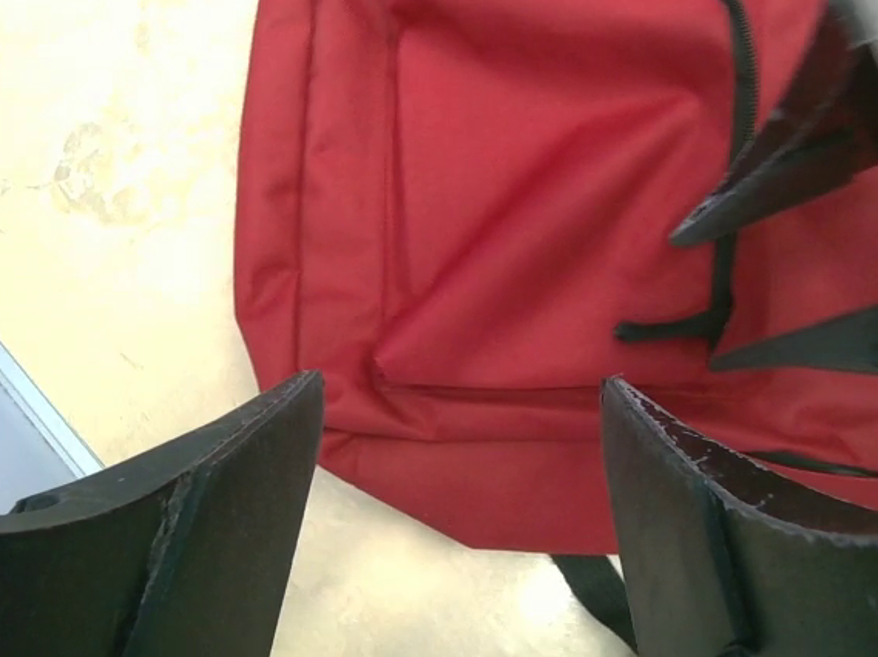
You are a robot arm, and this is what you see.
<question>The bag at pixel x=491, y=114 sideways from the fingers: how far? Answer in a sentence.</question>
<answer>The left-right offset of the bag at pixel x=491, y=114 with respect to the end effector is 0.009 m right.</answer>
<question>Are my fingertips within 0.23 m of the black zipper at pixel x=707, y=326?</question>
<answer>Yes</answer>
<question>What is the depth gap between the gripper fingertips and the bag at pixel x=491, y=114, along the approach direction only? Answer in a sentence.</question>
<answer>The forward offset of the bag at pixel x=491, y=114 from the gripper's fingertips along the approach axis is 0.170 m.</answer>
